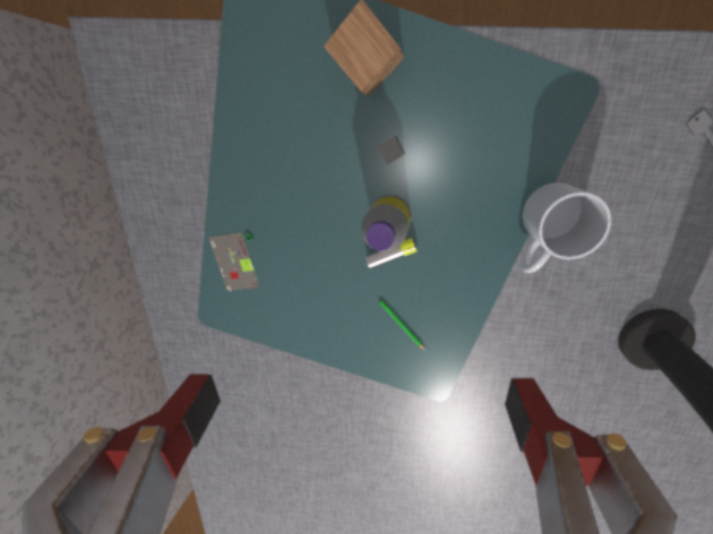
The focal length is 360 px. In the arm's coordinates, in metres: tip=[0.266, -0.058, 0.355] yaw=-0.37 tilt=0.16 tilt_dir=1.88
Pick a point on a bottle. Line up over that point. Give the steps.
Bottle: pixel (386, 223)
Spot straight below the gripper: (413, 201)
Offset right in the image: about -0.023 m
Offset up in the image: about -0.006 m
Image right, in the arm's axes = (cos(yaw), sin(yaw)) = (cos(-0.37), sin(-0.37)) = (0.932, -0.362)
Image up, in the arm's axes = (-sin(yaw), cos(yaw)) = (0.362, 0.932)
Move = offset right * image right + offset up * image up = -0.023 * (0.932, -0.362) + (-0.006) * (0.362, 0.932) = (-0.024, 0.003) m
Goal = tip + move = (0.266, -0.058) + (-0.024, 0.003) = (0.242, -0.055) m
Distance to move = sqrt((-0.024)^2 + 0.003^2) = 0.024 m
Lined up before moving (within 0.02 m)? 0.024 >= 0.02, so no
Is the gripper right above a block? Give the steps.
Block: pixel (392, 149)
Spot straight below the gripper: (413, 201)
Offset right in the image: about -0.027 m
Offset up in the image: about 0.064 m
Image right, in the arm's axes = (cos(yaw), sin(yaw)) = (cos(-0.37), sin(-0.37)) = (0.932, -0.362)
Image up, in the arm's axes = (-sin(yaw), cos(yaw)) = (0.362, 0.932)
Move = offset right * image right + offset up * image up = -0.027 * (0.932, -0.362) + 0.064 * (0.362, 0.932) = (-0.002, 0.069) m
Goal = tip + move = (0.266, -0.058) + (-0.002, 0.069) = (0.264, 0.011) m
Distance to move = sqrt((-0.002)^2 + 0.069^2) = 0.069 m
Lined up (within 0.02 m)? 0.069 >= 0.02, so no
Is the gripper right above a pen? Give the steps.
Pen: pixel (401, 323)
Spot straight below the gripper: (413, 201)
Offset right in the image: about -0.012 m
Offset up in the image: about -0.179 m
Image right, in the arm's axes = (cos(yaw), sin(yaw)) = (cos(-0.37), sin(-0.37)) = (0.932, -0.362)
Image up, in the arm's axes = (-sin(yaw), cos(yaw)) = (0.362, 0.932)
Move = offset right * image right + offset up * image up = -0.012 * (0.932, -0.362) + (-0.179) * (0.362, 0.932) = (-0.076, -0.162) m
Goal = tip + move = (0.266, -0.058) + (-0.076, -0.162) = (0.190, -0.220) m
Distance to move = sqrt((-0.076)^2 + (-0.162)^2) = 0.179 m
Lined up (within 0.02 m)? 0.179 >= 0.02, so no
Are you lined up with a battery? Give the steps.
Battery: pixel (388, 257)
Spot straight below the gripper: (413, 201)
Offset right in the image: about -0.031 m
Offset up in the image: about -0.072 m
Image right, in the arm's axes = (cos(yaw), sin(yaw)) = (cos(-0.37), sin(-0.37)) = (0.932, -0.362)
Image up, in the arm's axes = (-sin(yaw), cos(yaw)) = (0.362, 0.932)
Move = offset right * image right + offset up * image up = -0.031 * (0.932, -0.362) + (-0.072) * (0.362, 0.932) = (-0.055, -0.056) m
Goal = tip + move = (0.266, -0.058) + (-0.055, -0.056) = (0.211, -0.114) m
Distance to move = sqrt((-0.055)^2 + (-0.056)^2) = 0.078 m
Lined up (within 0.02 m)? 0.078 >= 0.02, so no
